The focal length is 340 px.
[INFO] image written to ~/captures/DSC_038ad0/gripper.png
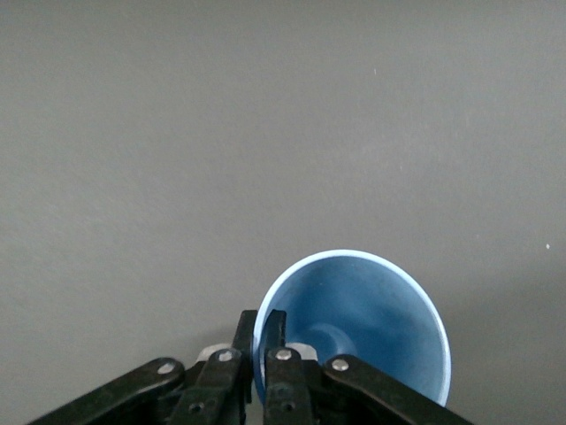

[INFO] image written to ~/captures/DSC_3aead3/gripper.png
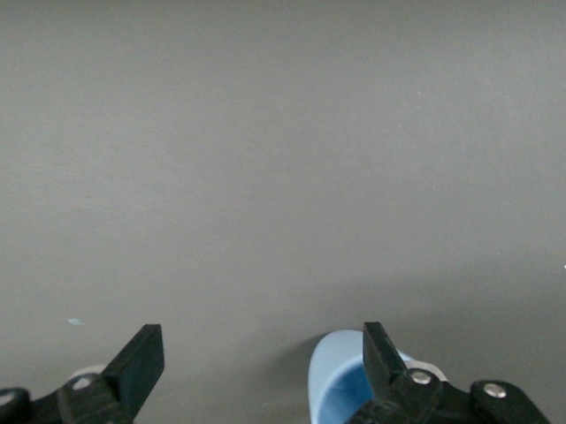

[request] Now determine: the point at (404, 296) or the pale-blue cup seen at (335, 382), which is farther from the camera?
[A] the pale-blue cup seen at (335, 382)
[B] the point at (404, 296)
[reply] B
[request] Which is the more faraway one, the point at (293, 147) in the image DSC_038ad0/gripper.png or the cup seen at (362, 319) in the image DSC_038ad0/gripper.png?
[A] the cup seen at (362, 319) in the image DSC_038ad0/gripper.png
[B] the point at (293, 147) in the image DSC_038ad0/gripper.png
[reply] B
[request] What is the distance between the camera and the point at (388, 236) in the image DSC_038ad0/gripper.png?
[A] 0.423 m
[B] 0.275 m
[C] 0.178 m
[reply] B
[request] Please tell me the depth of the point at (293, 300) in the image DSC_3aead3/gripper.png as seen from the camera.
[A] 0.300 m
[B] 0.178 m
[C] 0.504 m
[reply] A
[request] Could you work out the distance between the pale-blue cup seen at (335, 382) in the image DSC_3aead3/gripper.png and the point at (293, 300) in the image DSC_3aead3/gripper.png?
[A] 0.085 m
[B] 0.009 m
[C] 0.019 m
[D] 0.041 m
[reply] A
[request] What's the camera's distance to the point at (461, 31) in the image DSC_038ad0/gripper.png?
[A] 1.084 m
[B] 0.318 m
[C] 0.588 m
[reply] B
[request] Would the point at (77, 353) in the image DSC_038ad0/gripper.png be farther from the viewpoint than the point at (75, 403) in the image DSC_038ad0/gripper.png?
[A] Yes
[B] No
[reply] A
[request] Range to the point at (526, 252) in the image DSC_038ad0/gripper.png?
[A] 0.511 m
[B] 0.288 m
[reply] B
